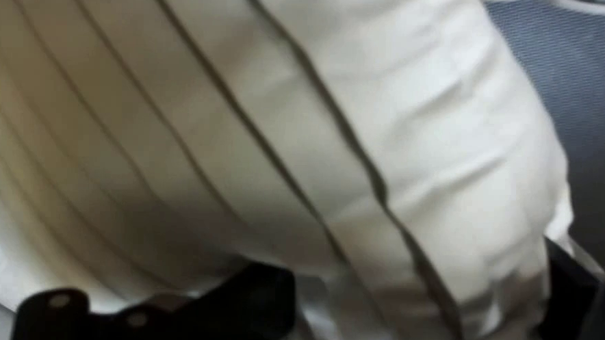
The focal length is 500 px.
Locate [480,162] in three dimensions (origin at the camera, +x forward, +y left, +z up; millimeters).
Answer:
(106, -36, 1)

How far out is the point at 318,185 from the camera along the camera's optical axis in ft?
0.331

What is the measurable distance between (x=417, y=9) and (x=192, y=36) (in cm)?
4.4

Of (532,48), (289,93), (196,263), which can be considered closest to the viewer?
(289,93)

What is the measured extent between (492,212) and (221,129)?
0.194 ft

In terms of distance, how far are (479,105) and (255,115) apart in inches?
1.82

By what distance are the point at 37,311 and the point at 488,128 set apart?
0.098 meters

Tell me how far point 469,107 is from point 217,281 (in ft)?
0.220

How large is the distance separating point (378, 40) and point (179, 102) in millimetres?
41

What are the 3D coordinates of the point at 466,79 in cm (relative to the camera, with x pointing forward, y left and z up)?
(10.5, -3.3, 1.8)

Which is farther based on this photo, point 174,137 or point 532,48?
point 532,48

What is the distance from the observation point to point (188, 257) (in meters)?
0.123

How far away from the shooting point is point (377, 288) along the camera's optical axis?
107 mm

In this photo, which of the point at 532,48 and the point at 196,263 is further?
the point at 532,48

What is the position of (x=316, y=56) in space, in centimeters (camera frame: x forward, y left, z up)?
(9.5, -0.2, 2.1)

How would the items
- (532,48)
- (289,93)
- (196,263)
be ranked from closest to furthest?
(289,93)
(196,263)
(532,48)

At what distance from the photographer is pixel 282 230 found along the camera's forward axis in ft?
0.354

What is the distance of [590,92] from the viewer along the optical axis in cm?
23.7

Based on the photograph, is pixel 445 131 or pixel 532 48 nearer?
pixel 445 131

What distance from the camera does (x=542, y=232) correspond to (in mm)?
121

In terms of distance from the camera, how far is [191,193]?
0.356 feet

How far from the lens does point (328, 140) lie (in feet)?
0.324

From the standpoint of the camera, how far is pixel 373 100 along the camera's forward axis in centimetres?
9.7
